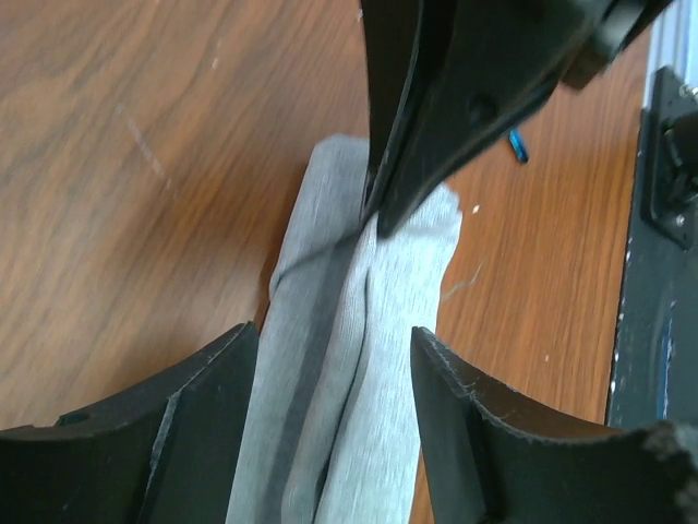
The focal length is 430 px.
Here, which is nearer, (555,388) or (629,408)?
(555,388)

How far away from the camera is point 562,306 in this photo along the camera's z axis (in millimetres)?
306

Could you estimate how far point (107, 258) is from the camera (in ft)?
0.554

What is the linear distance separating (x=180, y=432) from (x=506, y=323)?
23.2 centimetres

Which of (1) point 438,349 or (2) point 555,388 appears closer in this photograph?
(1) point 438,349

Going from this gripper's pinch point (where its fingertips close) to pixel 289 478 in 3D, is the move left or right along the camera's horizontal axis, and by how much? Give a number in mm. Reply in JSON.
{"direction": "left", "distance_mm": 19}

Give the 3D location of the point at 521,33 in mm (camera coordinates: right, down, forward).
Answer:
(31, -43, 78)

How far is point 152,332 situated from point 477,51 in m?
0.155

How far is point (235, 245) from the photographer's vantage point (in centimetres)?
19.5

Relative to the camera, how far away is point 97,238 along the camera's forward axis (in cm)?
16.9

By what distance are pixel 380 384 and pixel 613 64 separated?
0.418m

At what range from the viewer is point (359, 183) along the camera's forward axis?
0.204 metres

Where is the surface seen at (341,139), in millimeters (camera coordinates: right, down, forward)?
(-7, -63, 211)

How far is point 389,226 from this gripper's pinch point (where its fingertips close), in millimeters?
46

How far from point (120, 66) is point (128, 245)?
8.1 cm

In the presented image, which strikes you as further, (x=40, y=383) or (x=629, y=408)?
(x=629, y=408)

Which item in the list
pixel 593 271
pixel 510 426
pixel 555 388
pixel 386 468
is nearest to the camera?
pixel 510 426

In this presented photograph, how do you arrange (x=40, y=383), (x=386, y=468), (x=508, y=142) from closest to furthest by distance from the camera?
(x=40, y=383) → (x=386, y=468) → (x=508, y=142)

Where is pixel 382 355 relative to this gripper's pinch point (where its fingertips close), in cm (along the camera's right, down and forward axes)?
(2.0, 1.6, 4.5)

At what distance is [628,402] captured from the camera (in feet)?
1.049

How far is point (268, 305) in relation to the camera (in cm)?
19.8

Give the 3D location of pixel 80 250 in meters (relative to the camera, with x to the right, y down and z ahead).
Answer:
(-0.108, -0.006, 0.165)

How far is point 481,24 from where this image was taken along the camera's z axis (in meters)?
0.082

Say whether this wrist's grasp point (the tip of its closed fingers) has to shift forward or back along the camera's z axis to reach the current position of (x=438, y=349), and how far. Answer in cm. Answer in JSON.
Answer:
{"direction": "back", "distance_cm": 3.0}

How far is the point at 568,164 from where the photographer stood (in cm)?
34.5

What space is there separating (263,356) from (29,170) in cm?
11.6
